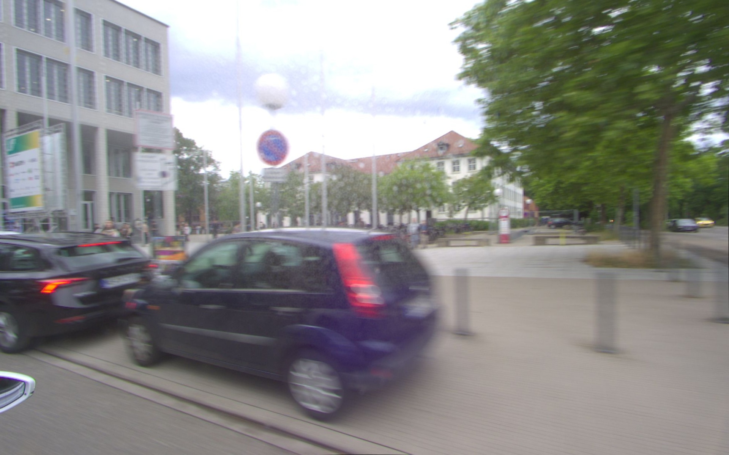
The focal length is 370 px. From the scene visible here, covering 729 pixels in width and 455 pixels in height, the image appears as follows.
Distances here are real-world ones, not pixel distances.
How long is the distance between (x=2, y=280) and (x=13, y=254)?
461 millimetres

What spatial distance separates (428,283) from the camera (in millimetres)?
3296

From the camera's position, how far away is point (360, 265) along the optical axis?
2.92 metres

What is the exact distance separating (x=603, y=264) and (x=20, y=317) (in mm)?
12735

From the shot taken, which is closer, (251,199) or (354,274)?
(354,274)

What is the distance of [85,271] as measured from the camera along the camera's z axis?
15.8 feet

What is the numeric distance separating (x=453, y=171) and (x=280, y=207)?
113 feet

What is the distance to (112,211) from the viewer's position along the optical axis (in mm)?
35412

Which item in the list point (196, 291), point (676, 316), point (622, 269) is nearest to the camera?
point (196, 291)

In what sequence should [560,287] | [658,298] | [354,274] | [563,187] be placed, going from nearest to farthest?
[354,274] < [658,298] < [560,287] < [563,187]

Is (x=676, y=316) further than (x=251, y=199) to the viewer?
No

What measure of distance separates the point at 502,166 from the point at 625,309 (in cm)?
920

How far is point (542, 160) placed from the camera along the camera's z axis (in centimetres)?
1052

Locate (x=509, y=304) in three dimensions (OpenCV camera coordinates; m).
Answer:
(2.54, 1.18, 6.57)

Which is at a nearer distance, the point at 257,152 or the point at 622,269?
the point at 257,152

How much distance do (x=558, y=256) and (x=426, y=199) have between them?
44.3 ft

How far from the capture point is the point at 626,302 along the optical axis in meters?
6.26

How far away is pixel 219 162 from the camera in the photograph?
7309cm

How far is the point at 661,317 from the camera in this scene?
5.29 m

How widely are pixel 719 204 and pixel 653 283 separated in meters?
95.8

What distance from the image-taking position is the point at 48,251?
4739 millimetres

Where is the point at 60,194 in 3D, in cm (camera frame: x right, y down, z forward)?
(-1252, -157, 1531)

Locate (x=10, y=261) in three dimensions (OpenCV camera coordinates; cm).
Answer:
(-461, 33, 485)
